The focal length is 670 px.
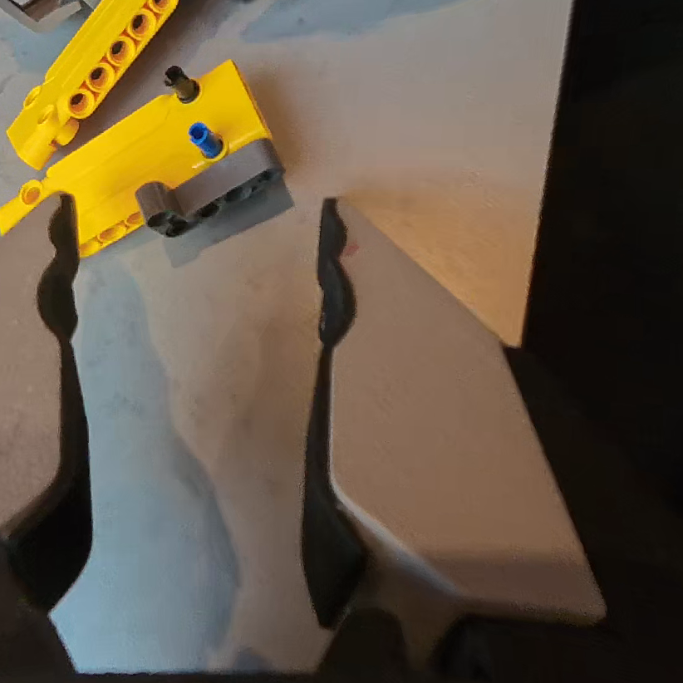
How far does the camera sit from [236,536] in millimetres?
146

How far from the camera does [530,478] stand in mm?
82

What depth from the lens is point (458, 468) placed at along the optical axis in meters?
0.081

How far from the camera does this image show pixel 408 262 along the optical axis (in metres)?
0.112

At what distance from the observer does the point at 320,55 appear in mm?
163

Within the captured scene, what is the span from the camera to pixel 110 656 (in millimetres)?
145

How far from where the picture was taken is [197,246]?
6.21 inches
